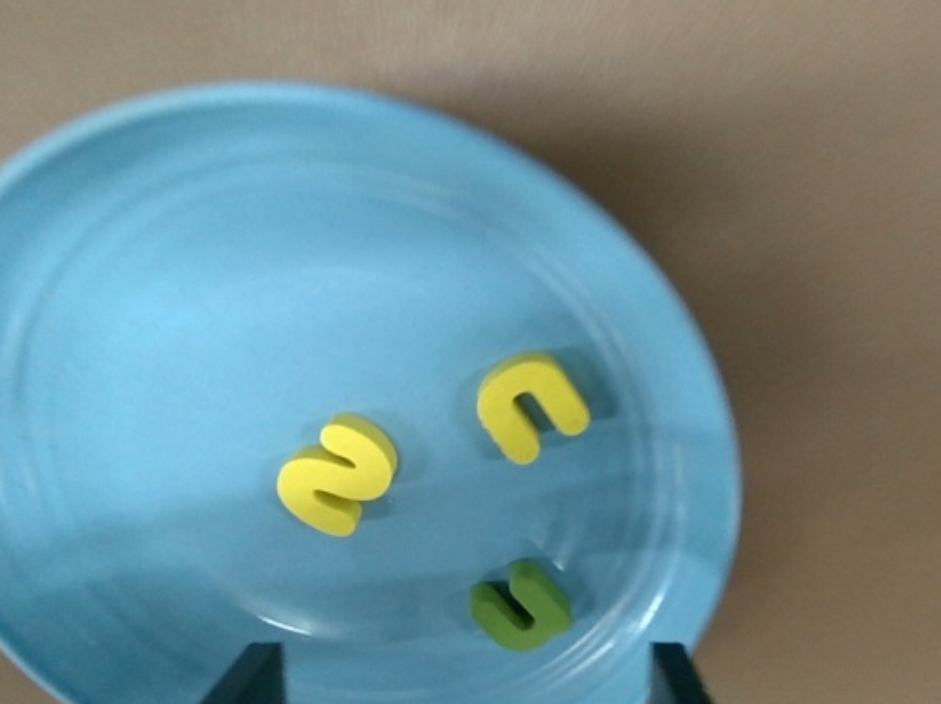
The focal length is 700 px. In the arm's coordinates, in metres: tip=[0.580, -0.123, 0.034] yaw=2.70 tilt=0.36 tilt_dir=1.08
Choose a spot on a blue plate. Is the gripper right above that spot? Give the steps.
Blue plate: at (208, 270)
Going straight down, the gripper lands at: (476, 570)
Gap right in the picture ≈ -0.058 m
Gap up in the picture ≈ 0.087 m
Picture right, in the arm's axes = (cos(yaw), sin(yaw)) = (cos(2.70), sin(2.70)) = (-0.904, 0.427)
Picture up, in the arm's axes = (-sin(yaw), cos(yaw)) = (-0.427, -0.904)
Move = gap right · picture right + gap up · picture up = -0.058 · (-0.904, 0.427) + 0.087 · (-0.427, -0.904) = (0.015, -0.103) m
New position = tip + move = (0.580, -0.123) + (0.015, -0.103) = (0.595, -0.226) m
Distance to move = √(0.015² + (-0.103)²) = 0.104 m
Lined up (within 0.02 m)? 0.104 ≥ 0.02, so no
